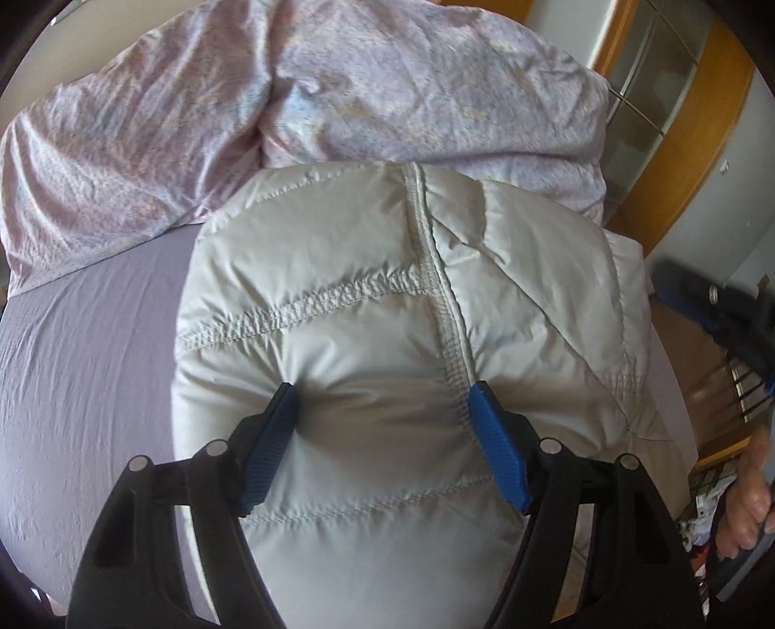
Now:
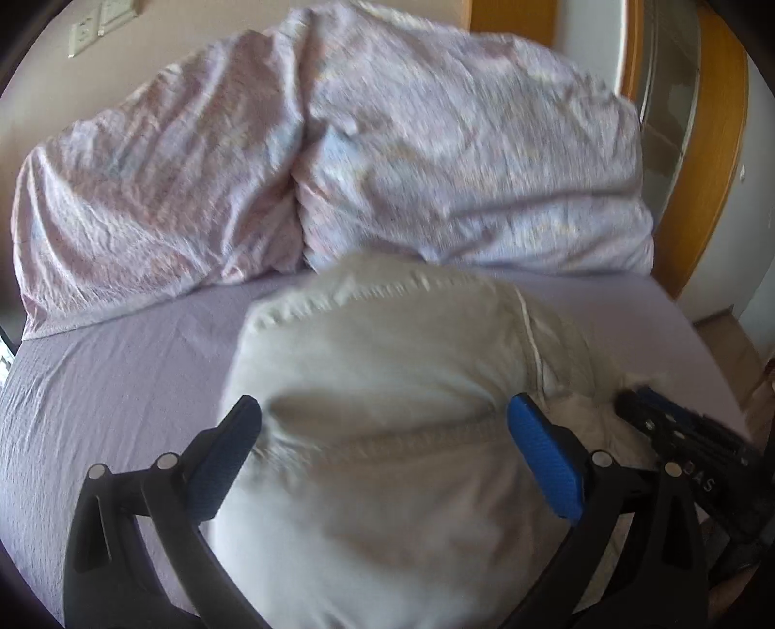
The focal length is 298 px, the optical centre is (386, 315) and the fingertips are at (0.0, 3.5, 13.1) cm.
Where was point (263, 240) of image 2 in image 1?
[231, 185]
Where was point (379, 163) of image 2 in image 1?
[334, 119]
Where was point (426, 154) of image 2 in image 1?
[378, 111]
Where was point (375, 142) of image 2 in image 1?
[333, 100]
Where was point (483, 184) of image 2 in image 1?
[428, 139]
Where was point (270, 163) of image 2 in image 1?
[239, 118]
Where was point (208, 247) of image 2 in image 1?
[183, 193]
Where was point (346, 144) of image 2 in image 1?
[307, 102]
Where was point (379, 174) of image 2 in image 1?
[334, 129]
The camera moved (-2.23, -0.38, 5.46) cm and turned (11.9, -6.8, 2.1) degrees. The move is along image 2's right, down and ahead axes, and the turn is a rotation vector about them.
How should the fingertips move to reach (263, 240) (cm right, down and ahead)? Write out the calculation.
Same point in image 1: (231, 185)
Lens distortion: too large to triangulate
Estimated depth ~ 29.3 cm
Right of the camera ~ -13.2 cm
Down from the camera ~ -8.1 cm
From the fingertips = (right, down, depth) - fingertips = (-13.2, -8.1, 29.3) - (0.0, 3.5, 13.1) = (-13.2, -11.6, 16.2) cm
Would closing now pinch that exact spot? no
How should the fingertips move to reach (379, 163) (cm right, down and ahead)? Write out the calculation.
Same point in image 1: (334, 119)
Lens distortion: too large to triangulate
Estimated depth ~ 27.9 cm
Right of the camera ~ -0.7 cm
Down from the camera ~ -15.6 cm
From the fingertips = (right, down, depth) - fingertips = (-0.7, -15.6, 27.9) - (0.0, 3.5, 13.1) = (-0.7, -19.1, 14.8) cm
Would closing now pinch that exact spot? no
